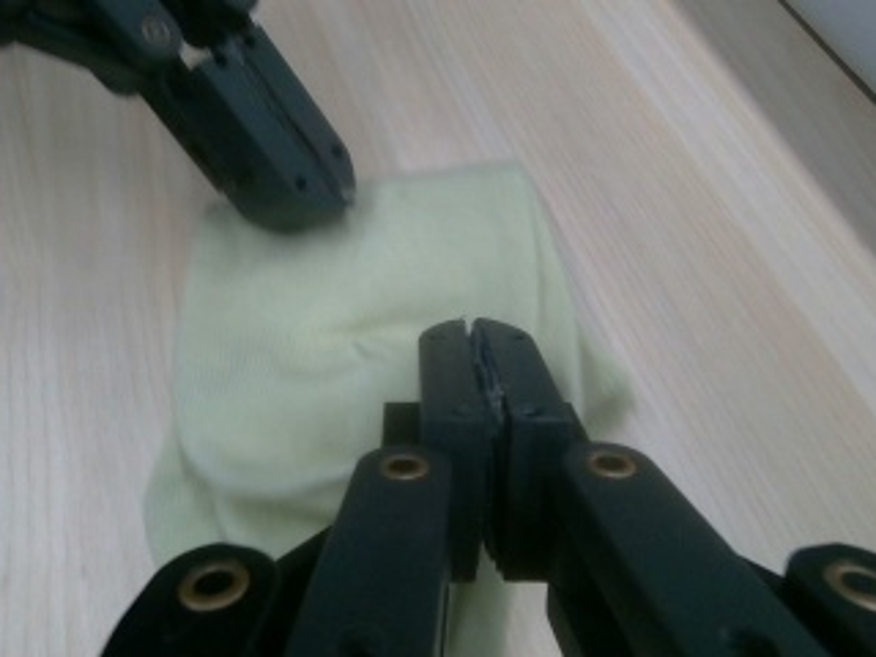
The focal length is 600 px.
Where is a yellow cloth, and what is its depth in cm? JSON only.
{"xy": [313, 305], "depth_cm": 14.6}
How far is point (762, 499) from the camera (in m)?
0.123
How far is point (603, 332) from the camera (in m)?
0.141
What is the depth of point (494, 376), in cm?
7.8
